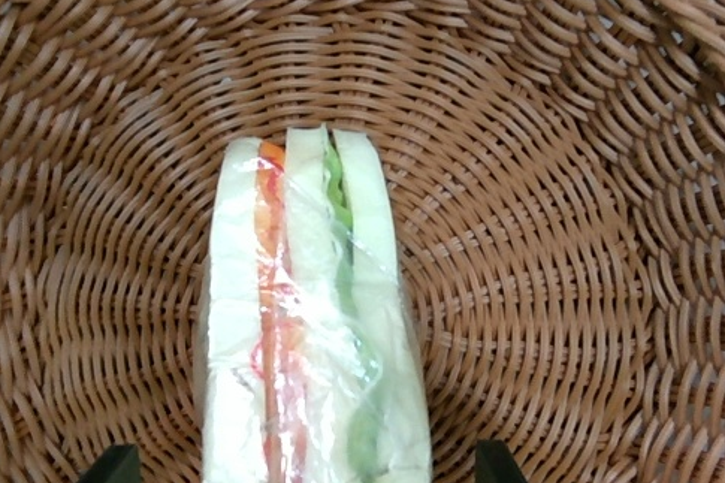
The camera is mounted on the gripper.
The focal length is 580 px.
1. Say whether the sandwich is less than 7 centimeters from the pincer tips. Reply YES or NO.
YES.
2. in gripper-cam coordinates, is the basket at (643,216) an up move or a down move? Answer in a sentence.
Seen from the hand camera, aiming at the basket calls for a shift up.
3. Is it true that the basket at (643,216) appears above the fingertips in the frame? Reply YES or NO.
YES.
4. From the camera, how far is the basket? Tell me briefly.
The basket is at a depth of 19.3 centimeters.
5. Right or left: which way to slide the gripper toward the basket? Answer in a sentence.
To reach the basket, the hand has to go right.
